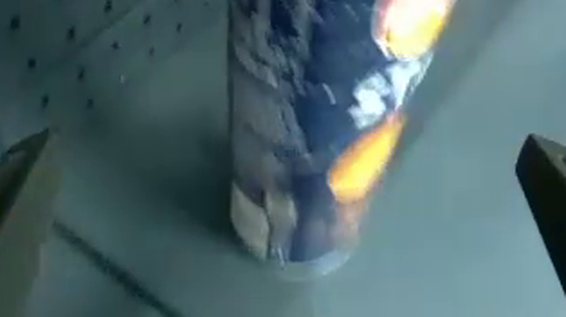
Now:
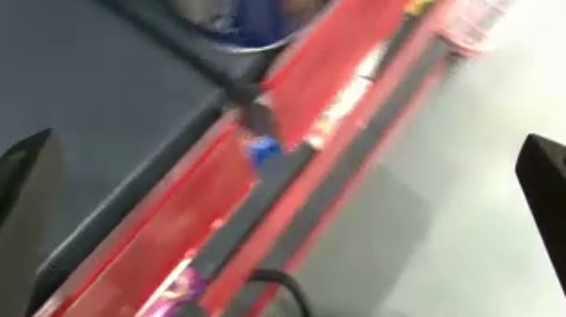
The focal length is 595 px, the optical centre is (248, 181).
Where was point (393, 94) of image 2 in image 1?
hidden
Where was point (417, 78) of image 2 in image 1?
hidden
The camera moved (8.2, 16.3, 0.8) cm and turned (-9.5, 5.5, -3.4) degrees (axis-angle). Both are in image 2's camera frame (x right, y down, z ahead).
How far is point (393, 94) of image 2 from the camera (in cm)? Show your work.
In image 1: hidden, so can't triangulate
Estimated depth ≈ 123.7 cm
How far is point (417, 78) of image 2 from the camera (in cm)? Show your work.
In image 1: hidden, so can't triangulate
Estimated depth ≈ 126.5 cm
